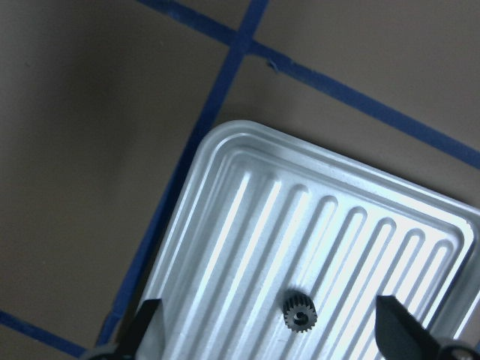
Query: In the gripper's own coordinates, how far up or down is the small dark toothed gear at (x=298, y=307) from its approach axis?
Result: 1.2 inches down
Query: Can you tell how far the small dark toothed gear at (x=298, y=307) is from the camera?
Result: ~8.7 inches
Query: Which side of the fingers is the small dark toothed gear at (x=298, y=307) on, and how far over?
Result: 1.0 inches to the right
